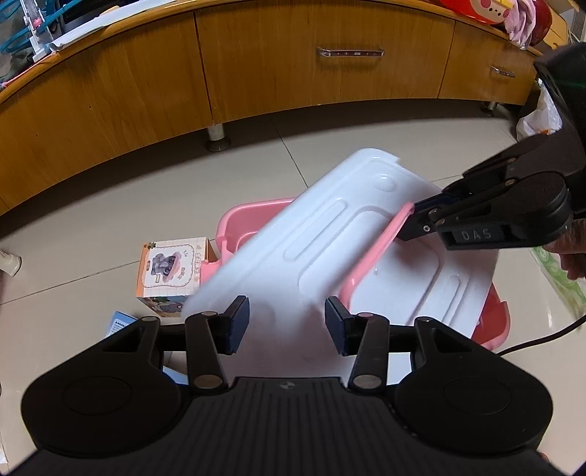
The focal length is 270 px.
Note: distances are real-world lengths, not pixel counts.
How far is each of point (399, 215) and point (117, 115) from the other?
17.69 inches

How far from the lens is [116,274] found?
409 millimetres

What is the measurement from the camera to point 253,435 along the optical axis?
4.4 centimetres

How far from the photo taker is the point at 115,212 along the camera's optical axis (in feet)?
1.600

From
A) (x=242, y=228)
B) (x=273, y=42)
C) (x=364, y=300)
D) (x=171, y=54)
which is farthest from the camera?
(x=273, y=42)

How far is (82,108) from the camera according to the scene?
1.036 ft

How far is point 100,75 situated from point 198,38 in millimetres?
164

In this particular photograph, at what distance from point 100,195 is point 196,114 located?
1.035ft

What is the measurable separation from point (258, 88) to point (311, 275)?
38.1 cm

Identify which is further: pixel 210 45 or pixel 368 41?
pixel 368 41

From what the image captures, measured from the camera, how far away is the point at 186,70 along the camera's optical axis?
0.349 m

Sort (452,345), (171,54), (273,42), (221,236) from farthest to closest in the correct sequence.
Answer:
(273,42)
(171,54)
(221,236)
(452,345)

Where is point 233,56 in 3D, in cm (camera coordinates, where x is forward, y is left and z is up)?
(35.6, 8.5, 28.8)

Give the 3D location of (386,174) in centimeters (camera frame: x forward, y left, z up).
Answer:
(23.2, -9.0, 5.8)

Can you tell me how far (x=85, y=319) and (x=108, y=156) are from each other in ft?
0.981

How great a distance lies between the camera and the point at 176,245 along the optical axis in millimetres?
335

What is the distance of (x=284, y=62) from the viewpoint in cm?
39.0

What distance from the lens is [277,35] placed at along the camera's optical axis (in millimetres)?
345

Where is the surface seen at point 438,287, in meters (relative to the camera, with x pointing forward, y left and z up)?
(0.166, -0.105, -0.034)

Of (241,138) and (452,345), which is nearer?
(452,345)

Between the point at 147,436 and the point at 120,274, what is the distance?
454 millimetres

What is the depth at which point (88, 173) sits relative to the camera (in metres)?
0.570

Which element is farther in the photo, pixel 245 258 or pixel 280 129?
pixel 280 129
